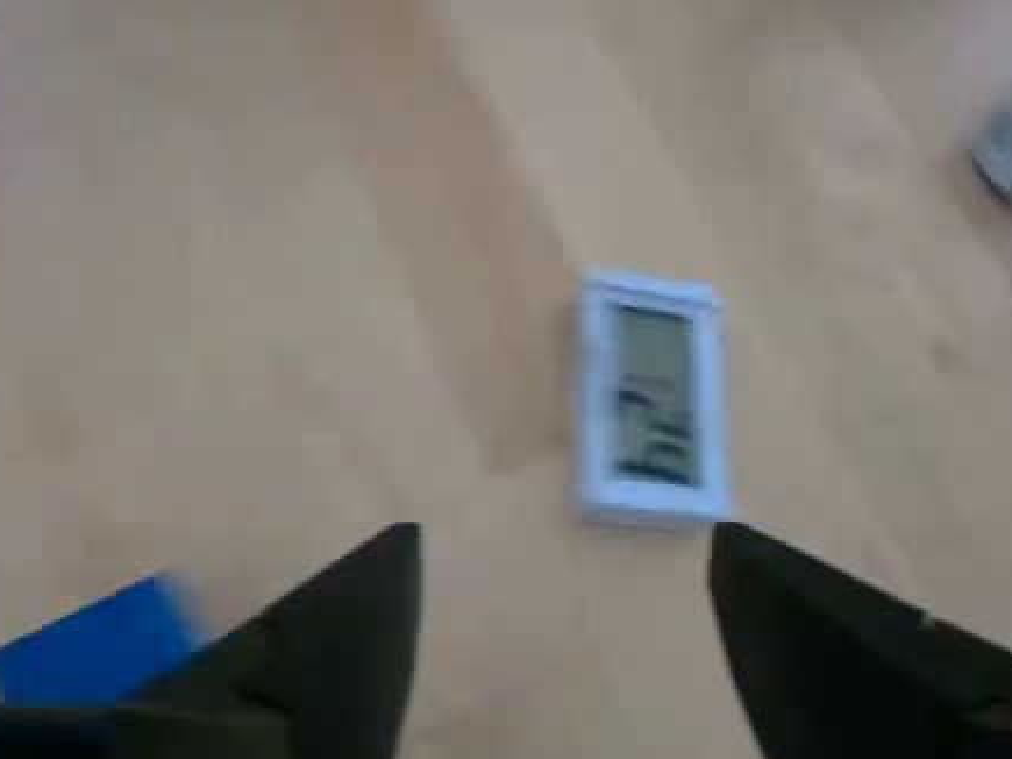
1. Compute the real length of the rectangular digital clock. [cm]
6.3
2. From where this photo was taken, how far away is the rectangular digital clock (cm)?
18.2
